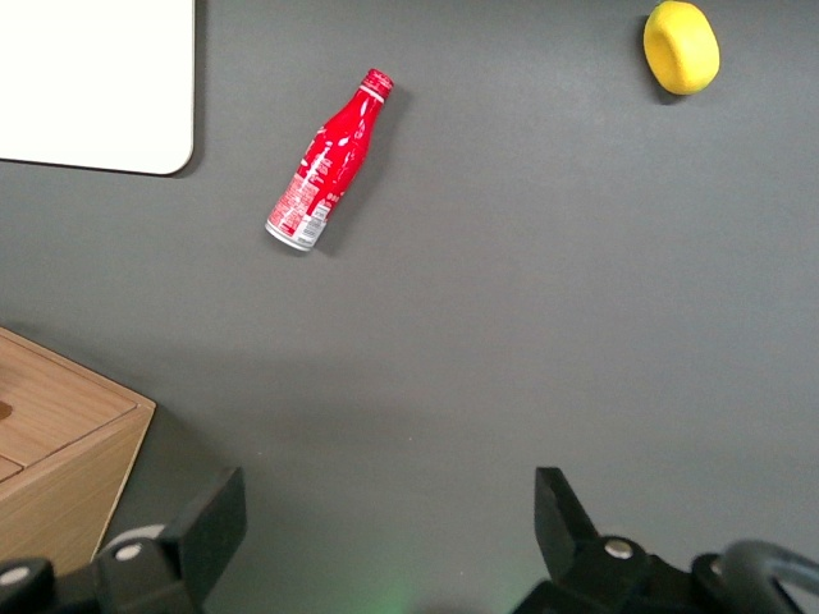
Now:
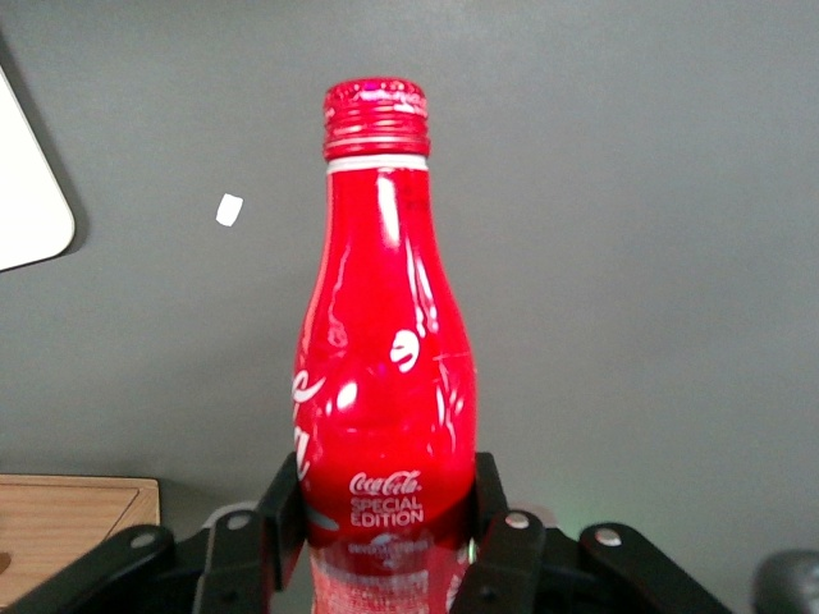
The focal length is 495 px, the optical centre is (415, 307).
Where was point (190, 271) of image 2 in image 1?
[265, 230]
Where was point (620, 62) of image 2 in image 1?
[716, 190]
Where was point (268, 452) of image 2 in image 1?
[262, 419]
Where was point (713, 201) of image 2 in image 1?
[765, 350]
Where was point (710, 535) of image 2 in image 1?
out of view
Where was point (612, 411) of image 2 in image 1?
[597, 517]
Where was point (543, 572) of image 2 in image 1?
on the gripper
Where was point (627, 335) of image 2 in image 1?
[638, 447]
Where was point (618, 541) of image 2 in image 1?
on the gripper
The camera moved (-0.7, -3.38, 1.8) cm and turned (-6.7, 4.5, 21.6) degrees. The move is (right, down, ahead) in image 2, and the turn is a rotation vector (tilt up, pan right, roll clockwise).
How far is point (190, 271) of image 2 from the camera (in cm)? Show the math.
Match in image 1: (265, 230)
Lens distortion: small
Corrected for the turn = (265, 230) rotated by (6.7, -4.5, -21.6) degrees = (189, 239)
Parallax in y = 239 - 271 = -32 px
Pixels from centre = 239 - 307 = -68 px
Depth = (focal length · move down - pixels from centre · move ahead) / parallax = (495 · (-3.38) - (-68) · 1.8) / (-32) = (-1673.1 - (-122.4)) / (-32) = -1550.7 / (-32) = 48.5 cm
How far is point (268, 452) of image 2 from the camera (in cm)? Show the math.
Match in image 1: (262, 419)
Lens distortion: small
Corrected for the turn = (262, 419) rotated by (6.7, -4.5, -21.6) degrees = (266, 418)
Parallax in y = 418 - 452 = -34 px
Pixels from centre = 418 - 307 = 111 px
Depth = (focal length · move down - pixels from centre · move ahead) / parallax = (495 · (-3.38) - 111 · 1.8) / (-34) = (-1673.1 - 199.8) / (-34) = -1872.9 / (-34) = 55.1 cm
